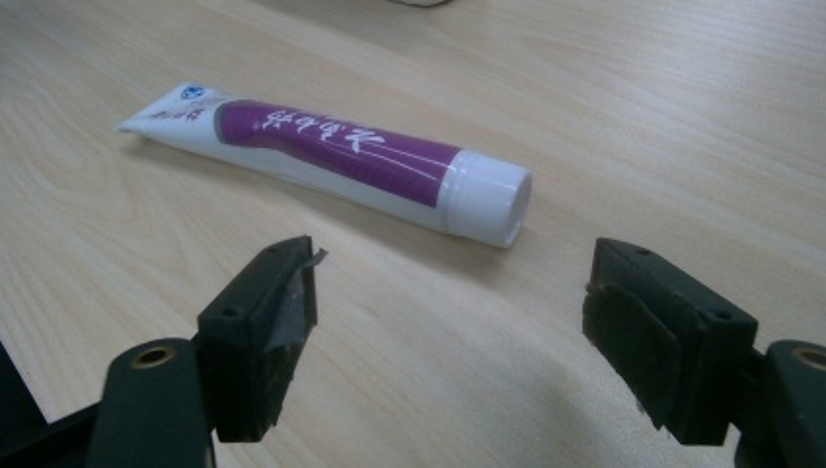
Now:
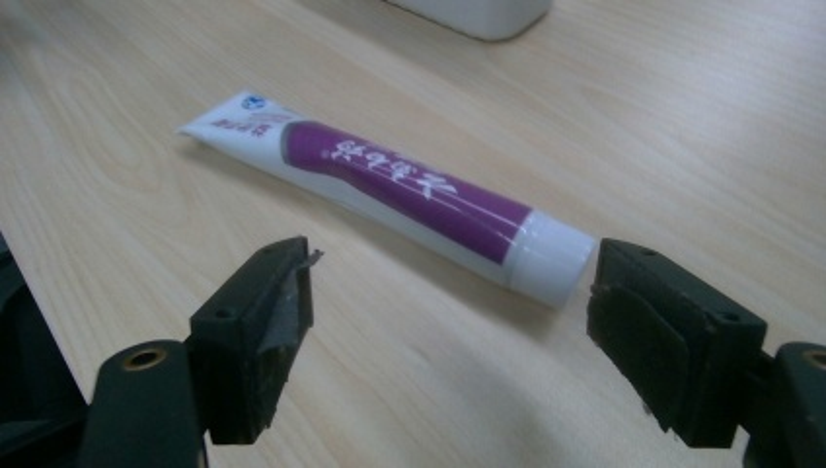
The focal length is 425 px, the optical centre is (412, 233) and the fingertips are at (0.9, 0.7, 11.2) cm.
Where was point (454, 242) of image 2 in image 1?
[388, 193]
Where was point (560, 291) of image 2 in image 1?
[497, 227]
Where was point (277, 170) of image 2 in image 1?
[217, 153]
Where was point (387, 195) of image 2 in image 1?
[320, 157]
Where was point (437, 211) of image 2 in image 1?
[368, 164]
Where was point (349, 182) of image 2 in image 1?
[283, 150]
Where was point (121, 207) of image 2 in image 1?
[67, 210]
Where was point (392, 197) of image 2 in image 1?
[325, 159]
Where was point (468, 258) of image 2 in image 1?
[404, 207]
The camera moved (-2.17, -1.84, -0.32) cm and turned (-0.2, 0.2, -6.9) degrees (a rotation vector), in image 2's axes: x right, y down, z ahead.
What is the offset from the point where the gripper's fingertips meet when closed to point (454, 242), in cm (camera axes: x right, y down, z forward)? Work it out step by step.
Match in image 1: (388, 193)
Lens distortion: small
With the camera's turn undone = (388, 193) rotated by (0.2, -0.2, 6.9) degrees = (392, 189)
Disparity in x = 392 - 454 = -62 px
Pixels from centre = 392 - 412 = -20 px
Depth = (focal length * move right - pixels from centre * move ahead) / disparity = (425 * (-2.17) - (-20) * (-0.32)) / (-62) = (-922.25 - 6.4) / (-62) = -928.65 / (-62) = 15.0 cm
Right of the camera = (x - centre x) * depth / focal length = (454 - 412) * 15.0 / 425 = 1.5 cm
Down from the camera = (y - centre y) * depth / focal length = (242 - 233) * 15.0 / 425 = 0.3 cm
Offset = (right, down, depth) - fingertips = (1.5, 0.3, 15.0) - (0.9, 0.7, 11.2) = (0.6, -0.4, 3.8) cm
Between the fingers? no
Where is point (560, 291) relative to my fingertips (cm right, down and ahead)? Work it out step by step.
Match in image 1: (497, 227)
Lens distortion: small
With the camera's turn undone = (497, 227) rotated by (0.2, -0.2, 6.9) degrees = (496, 236)
Disparity in x = 496 - 560 = -64 px
Pixels from centre = 496 - 412 = 84 px
Depth = (focal length * move right - pixels from centre * move ahead) / disparity = (425 * (-2.17) - 84 * (-0.32)) / (-64) = (-922.25 - (-26.88)) / (-64) = -895.37 / (-64) = 14.0 cm
Right of the camera = (x - centre x) * depth / focal length = (560 - 412) * 14.0 / 425 = 4.9 cm
Down from the camera = (y - centre y) * depth / focal length = (291 - 233) * 14.0 / 425 = 1.9 cm
Offset = (right, down, depth) - fingertips = (4.9, 1.9, 14.0) - (0.9, 0.7, 11.2) = (4.0, 1.2, 2.8) cm
Between the fingers? no
